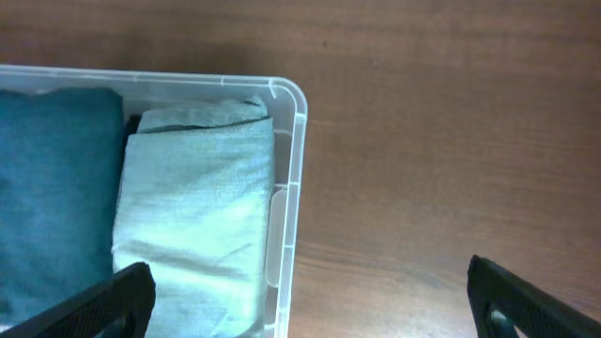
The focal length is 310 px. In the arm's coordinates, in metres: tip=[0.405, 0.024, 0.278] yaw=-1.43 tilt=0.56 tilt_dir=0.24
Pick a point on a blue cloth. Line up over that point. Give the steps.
Blue cloth: at (61, 126)
Going straight down, the gripper lands at: (313, 226)
Offset right in the picture ≈ -0.225 m
Offset up in the picture ≈ 0.095 m
Picture right, in the arm's axes = (cos(yaw), sin(yaw)) = (cos(-1.43), sin(-1.43)) = (0.140, -0.990)
Picture up, in the arm's axes = (-sin(yaw), cos(yaw)) = (0.990, 0.140)
Move = offset right × picture right + offset up × picture up = -0.225 × (0.140, -0.990) + 0.095 × (0.990, 0.140) = (0.063, 0.236) m
Target = tip + move = (0.405, 0.024) + (0.063, 0.236) = (0.468, 0.260) m
Length of the move = √(0.063² + 0.236²) = 0.244 m
Already lined up (within 0.02 m)? 0.244 ≥ 0.02, so no
